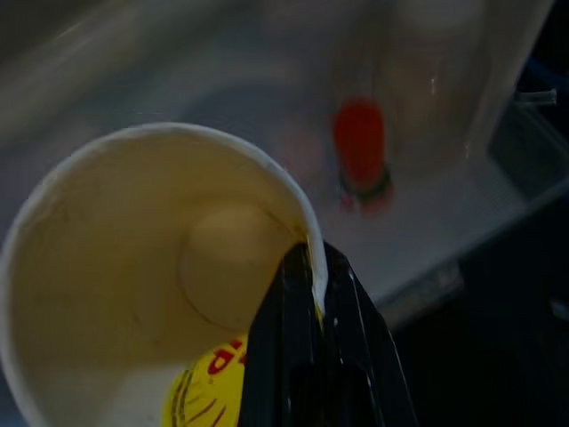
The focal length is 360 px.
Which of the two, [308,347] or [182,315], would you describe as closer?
[308,347]

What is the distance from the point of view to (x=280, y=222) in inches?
5.43

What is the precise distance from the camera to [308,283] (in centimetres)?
8.0

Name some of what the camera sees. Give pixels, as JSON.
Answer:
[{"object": "cup", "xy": [151, 275]}]

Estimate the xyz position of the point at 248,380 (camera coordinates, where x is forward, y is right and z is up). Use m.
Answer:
(0.064, -0.007, -0.030)

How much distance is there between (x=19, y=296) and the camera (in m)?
0.083

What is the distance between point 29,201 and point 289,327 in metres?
0.065

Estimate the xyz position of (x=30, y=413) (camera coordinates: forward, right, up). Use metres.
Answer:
(0.079, -0.057, -0.044)

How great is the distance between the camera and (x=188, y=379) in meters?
0.110

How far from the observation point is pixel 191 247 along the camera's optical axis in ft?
0.503

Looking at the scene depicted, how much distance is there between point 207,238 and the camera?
0.497ft

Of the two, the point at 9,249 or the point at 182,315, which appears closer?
the point at 9,249

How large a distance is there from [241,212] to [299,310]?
7.7 centimetres

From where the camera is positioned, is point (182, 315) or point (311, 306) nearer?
point (311, 306)

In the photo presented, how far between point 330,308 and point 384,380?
0.058 ft

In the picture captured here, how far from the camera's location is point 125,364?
115 millimetres

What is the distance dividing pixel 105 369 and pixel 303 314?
2.84 inches

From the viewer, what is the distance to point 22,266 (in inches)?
3.27
